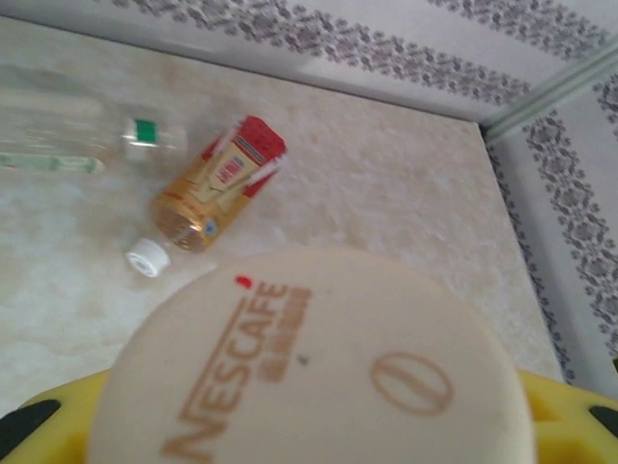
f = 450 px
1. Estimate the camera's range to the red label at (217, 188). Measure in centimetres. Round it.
I'd estimate 40 cm.
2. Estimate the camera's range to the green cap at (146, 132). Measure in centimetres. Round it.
I'd estimate 40 cm.
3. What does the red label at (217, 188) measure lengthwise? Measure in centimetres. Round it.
I make the red label at (217, 188) about 15 cm.
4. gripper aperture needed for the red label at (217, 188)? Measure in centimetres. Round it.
About 6 cm across.
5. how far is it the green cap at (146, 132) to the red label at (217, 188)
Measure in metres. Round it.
Close to 0.08 m.
